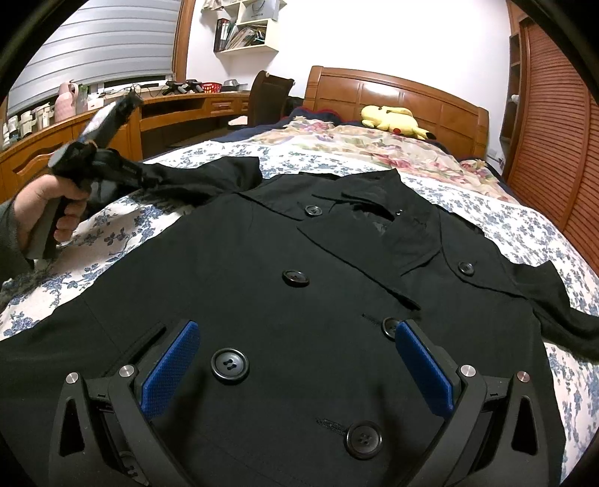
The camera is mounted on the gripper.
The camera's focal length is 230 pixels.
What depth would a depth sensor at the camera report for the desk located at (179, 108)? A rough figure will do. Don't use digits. one hundred ten centimetres
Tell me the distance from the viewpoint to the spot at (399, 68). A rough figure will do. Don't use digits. one hundred twenty-six centimetres
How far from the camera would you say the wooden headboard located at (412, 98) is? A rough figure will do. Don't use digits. one hundred thirty-two centimetres
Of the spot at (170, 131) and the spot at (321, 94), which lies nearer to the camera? the spot at (170, 131)
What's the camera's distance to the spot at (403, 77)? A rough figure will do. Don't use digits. one hundred twenty-nine centimetres
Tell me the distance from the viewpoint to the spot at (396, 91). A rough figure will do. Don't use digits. one hundred thirty-four centimetres
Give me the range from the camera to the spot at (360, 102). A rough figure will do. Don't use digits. one hundred forty-seven centimetres
